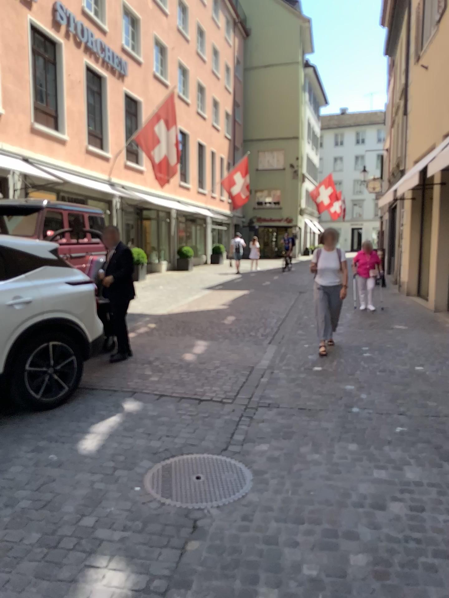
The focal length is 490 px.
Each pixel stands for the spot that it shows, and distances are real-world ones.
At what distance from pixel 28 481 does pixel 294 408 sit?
235cm

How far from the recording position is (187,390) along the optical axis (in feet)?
16.3

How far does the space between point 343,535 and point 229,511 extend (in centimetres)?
65

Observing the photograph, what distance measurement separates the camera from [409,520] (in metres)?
2.68

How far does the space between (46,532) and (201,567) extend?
860 mm

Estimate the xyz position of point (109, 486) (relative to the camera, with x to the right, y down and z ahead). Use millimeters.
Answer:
(-724, 1184, 3076)

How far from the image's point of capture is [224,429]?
4039 millimetres

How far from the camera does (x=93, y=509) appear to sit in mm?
2809

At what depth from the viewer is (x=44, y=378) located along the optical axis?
4.43 metres

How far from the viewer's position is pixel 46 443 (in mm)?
3674

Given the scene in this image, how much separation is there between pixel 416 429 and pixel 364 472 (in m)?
0.92

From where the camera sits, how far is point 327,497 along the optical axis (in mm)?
2955

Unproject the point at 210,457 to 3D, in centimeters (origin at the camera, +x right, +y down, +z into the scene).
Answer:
(-11, 114, 349)

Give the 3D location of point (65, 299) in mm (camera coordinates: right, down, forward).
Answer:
(-1477, 16, 4531)

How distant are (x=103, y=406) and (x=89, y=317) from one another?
36.9 inches

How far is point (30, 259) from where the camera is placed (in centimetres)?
461

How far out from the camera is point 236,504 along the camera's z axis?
2908 millimetres
